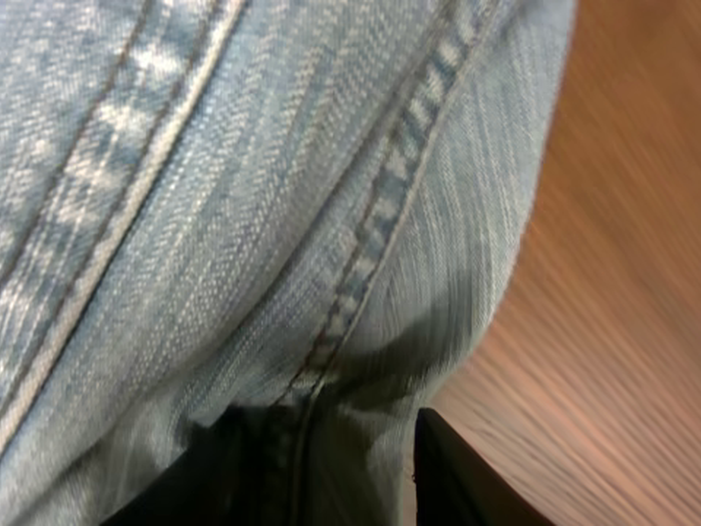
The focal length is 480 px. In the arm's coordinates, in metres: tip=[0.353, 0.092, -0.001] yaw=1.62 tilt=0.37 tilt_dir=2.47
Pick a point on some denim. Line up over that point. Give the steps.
Denim: at (202, 189)
Going straight down, the gripper lands at: (312, 396)
Gap right in the image ≈ -0.023 m
Gap up in the image ≈ 0.047 m
Image right, in the arm's axes = (cos(yaw), sin(yaw)) = (cos(1.62), sin(1.62)) = (-0.049, 0.999)
Image up, in the arm's axes = (-sin(yaw), cos(yaw)) = (-0.999, -0.049)
Move = gap right × image right + gap up × image up = -0.023 × (-0.049, 0.999) + 0.047 × (-0.999, -0.049) = (-0.046, -0.025) m
Goal = tip + move = (0.353, 0.092) + (-0.046, -0.025) = (0.307, 0.067) m
Length of the move = √((-0.046)² + (-0.025)²) = 0.052 m
Lined up before the move (within 0.02 m)? 0.052 ≥ 0.02, so no
